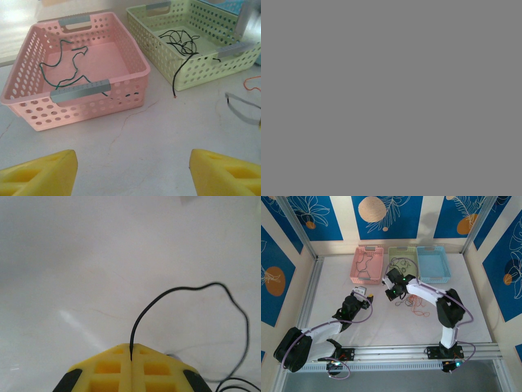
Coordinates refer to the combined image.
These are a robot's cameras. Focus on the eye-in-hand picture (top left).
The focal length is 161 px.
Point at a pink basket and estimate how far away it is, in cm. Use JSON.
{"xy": [81, 110], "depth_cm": 25.5}
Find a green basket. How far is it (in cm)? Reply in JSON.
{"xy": [204, 73], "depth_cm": 30.0}
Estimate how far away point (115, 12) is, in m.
0.470
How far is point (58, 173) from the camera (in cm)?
7.3
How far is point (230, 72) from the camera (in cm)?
33.3
